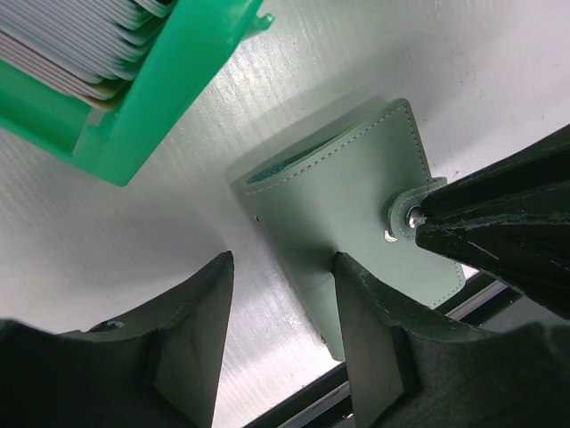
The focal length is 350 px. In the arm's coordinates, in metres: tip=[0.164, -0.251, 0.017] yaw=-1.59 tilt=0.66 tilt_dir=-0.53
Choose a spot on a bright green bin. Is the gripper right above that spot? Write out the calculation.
Bright green bin: at (109, 144)
Where the gripper would land: (274, 259)
Error right in the picture ≈ -0.054 m
Error up in the picture ≈ 0.056 m
Picture right, in the arm's axes = (cos(yaw), sin(yaw)) = (cos(-1.59), sin(-1.59)) = (-0.019, -1.000)
Picture up, in the arm's axes = (-sin(yaw), cos(yaw)) = (1.000, -0.019)
Move = error right × picture right + error up × picture up = -0.054 × (-0.019, -1.000) + 0.056 × (1.000, -0.019) = (0.057, 0.053) m
Goal = tip + move = (0.164, -0.251) + (0.057, 0.053) = (0.221, -0.198) m
Length of the move = √(0.057² + 0.053²) = 0.078 m
Lined up (within 0.02 m)? 0.078 ≥ 0.02, so no
